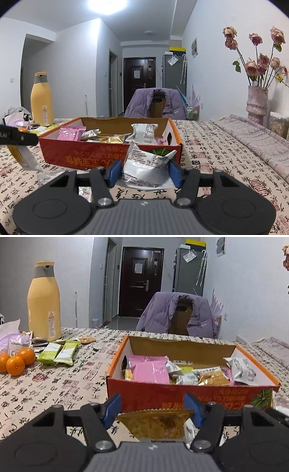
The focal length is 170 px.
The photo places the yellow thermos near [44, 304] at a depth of 0.510 m.
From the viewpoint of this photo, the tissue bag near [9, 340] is 0.385 m away.
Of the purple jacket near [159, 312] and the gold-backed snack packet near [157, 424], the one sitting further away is the purple jacket.
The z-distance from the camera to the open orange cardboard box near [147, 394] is 0.256 m.
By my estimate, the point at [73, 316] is 2.734 m from the camera.
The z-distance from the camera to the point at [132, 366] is 0.305 m.
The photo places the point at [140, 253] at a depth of 4.165 m.
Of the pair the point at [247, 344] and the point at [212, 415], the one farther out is the point at [247, 344].
